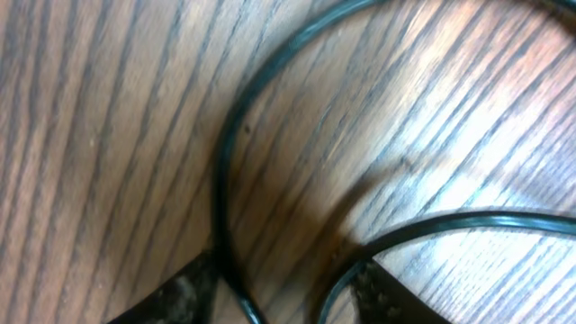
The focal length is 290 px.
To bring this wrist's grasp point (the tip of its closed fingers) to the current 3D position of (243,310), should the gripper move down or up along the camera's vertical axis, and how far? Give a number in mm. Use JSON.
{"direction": "down", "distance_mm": 17}

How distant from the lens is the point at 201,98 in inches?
3.29

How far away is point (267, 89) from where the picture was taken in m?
0.083

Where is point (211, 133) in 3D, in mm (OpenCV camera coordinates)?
(-23, -9, 86)

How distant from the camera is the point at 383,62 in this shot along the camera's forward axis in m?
0.081

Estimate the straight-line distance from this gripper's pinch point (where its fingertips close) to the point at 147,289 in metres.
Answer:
0.049

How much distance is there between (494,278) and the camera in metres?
0.098

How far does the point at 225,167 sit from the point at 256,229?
2.2cm

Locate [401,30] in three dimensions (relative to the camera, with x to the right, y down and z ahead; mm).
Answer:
(31, -36, 79)

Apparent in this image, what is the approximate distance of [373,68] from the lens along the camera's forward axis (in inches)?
3.20

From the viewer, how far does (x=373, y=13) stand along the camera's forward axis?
0.255 feet

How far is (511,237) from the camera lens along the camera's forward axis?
3.69 inches

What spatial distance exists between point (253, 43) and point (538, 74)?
0.080 metres

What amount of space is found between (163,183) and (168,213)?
10 millimetres

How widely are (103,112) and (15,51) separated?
0.028 meters

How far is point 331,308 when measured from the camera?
10.1 cm

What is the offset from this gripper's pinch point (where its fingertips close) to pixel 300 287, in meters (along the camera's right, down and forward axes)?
(0.005, 0.008, 0.003)

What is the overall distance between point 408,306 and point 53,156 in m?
0.105

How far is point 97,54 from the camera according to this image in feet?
0.265

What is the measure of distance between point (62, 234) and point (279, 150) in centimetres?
7.6

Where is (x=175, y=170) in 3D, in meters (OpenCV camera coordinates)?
(-0.035, 0.002, 0.089)

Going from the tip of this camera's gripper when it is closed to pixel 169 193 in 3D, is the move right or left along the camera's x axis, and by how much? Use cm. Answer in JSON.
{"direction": "left", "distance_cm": 3.6}
